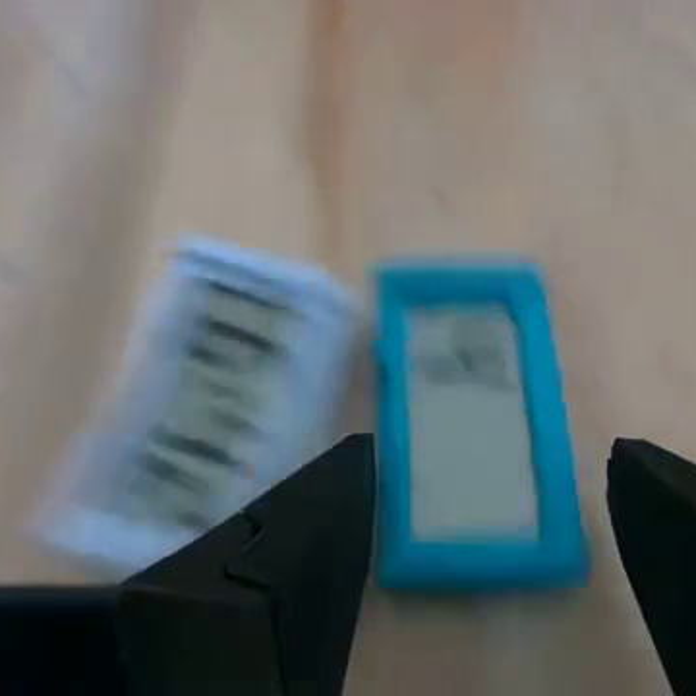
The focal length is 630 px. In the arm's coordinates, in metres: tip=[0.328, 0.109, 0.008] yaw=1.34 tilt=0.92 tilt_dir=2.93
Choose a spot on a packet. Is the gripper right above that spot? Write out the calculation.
Packet: pixel (464, 426)
Spot straight below the gripper: (490, 464)
Error right in the picture ~ -0.005 m
Error up in the picture ~ 0.007 m
Picture right, in the arm's axes = (cos(yaw), sin(yaw)) = (cos(1.34), sin(1.34)) = (0.229, 0.973)
Picture up, in the arm's axes = (-sin(yaw), cos(yaw)) = (-0.973, 0.229)
Move = error right * picture right + error up * picture up = -0.005 * (0.229, 0.973) + 0.007 * (-0.973, 0.229) = (-0.008, -0.003) m
Target = tip + move = (0.328, 0.109) + (-0.008, -0.003) = (0.320, 0.106) m
Length of the move = sqrt((-0.008)**2 + (-0.003)**2) = 0.009 m
Lined up (within 0.02 m)? 0.009 < 0.02, so yes
